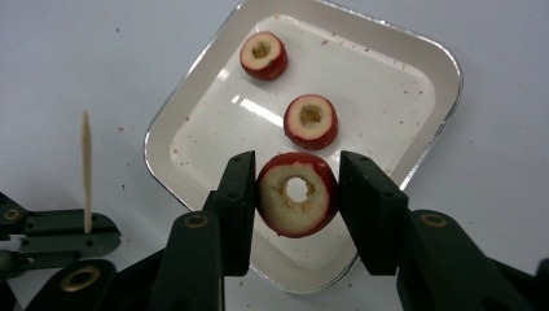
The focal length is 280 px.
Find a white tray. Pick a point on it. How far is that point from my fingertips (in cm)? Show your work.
Where the fingertips would meet: pixel (296, 171), depth ≈ 11.2 cm
White tray: pixel (382, 70), depth ≈ 16.7 cm
Forward = object depth − fingertip depth = 16.7 − 11.2 = 5.5 cm
Right of the fingertips ≈ 5.6 cm
Down from the fingertips ≈ -5.7 cm
Straight-line distance = √(forward² + right² + down²) = √(5.5² + 5.6² + (-5.7)²) = 9.7 cm
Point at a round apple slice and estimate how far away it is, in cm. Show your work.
Location: (295, 218)
Edges: (295, 152), (299, 236)
Size in the image = √((299 − 295)² + (236 − 152)²) = 84 px
True size ≈ 2.5 cm
Depth = focal length × true size / size in the image = 280 × 2.5 / 84 = 8.3 cm
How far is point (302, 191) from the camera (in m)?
0.16
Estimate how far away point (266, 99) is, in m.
0.18
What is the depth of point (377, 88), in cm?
16.5
